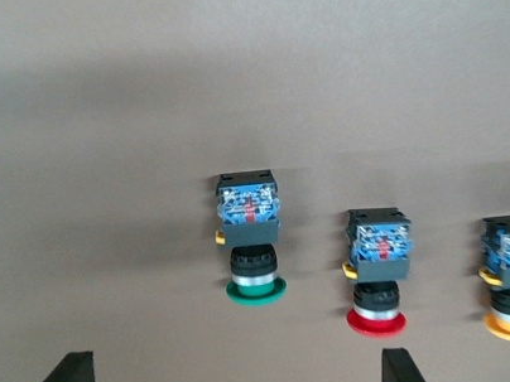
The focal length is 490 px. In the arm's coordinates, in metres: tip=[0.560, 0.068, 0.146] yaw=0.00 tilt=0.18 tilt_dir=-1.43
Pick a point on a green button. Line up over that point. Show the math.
Green button: pixel (249, 233)
Going straight down, the gripper lands at: (244, 223)
Gap right in the image ≈ 0.003 m
Gap up in the image ≈ -0.006 m
Image right, in the arm's axes = (cos(yaw), sin(yaw)) = (cos(0.00), sin(0.00)) = (1.000, 0.000)
Image up, in the arm's axes = (-sin(yaw), cos(yaw)) = (0.000, 1.000)
Move = gap right × image right + gap up × image up = 0.003 × (1.000, 0.000) + (-0.006) × (0.000, 1.000) = (0.003, -0.006) m
Goal = tip + move = (0.560, 0.068) + (0.003, -0.006) = (0.563, 0.062) m
Distance to move = √(0.003² + (-0.006)²) = 0.007 m
Already lined up (within 0.02 m)? 0.007 < 0.02, so yes
